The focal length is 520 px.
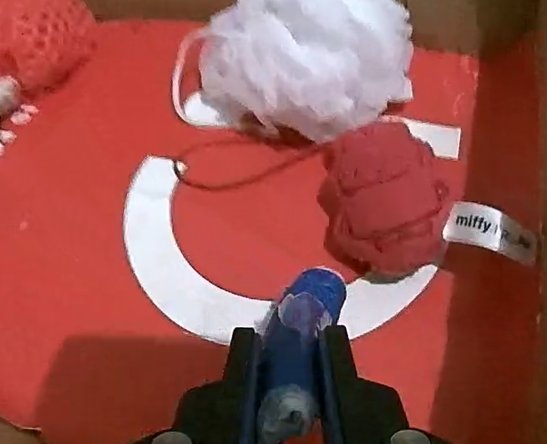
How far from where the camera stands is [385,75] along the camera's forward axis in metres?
0.202

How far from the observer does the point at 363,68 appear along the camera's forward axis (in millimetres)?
197

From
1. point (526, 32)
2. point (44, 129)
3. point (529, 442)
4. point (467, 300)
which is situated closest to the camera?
point (529, 442)

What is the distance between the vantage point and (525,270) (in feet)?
0.494

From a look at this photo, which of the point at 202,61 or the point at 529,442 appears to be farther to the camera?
the point at 202,61

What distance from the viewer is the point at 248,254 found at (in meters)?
0.196

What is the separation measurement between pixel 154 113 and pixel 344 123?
0.332 ft

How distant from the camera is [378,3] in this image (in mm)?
198

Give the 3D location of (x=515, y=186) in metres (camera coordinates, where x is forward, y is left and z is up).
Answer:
(0.182, -0.092, 0.013)

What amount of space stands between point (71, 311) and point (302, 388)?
0.387 feet

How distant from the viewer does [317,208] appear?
0.678ft

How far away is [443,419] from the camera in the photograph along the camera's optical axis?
0.482ft

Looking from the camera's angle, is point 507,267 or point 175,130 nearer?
point 507,267

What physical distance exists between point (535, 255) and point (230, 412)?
0.374ft

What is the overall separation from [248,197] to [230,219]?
0.042ft

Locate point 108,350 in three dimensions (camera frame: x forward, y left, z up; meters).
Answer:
(0.175, 0.059, -0.046)

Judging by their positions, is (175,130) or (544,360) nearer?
(544,360)

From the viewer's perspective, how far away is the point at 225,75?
8.82 inches

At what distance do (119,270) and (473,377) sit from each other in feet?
0.444

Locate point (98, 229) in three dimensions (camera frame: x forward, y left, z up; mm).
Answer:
(210, 74, -3)

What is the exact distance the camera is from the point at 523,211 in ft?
0.554

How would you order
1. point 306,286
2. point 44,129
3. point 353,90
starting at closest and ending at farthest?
point 306,286 → point 353,90 → point 44,129

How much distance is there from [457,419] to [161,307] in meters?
0.110
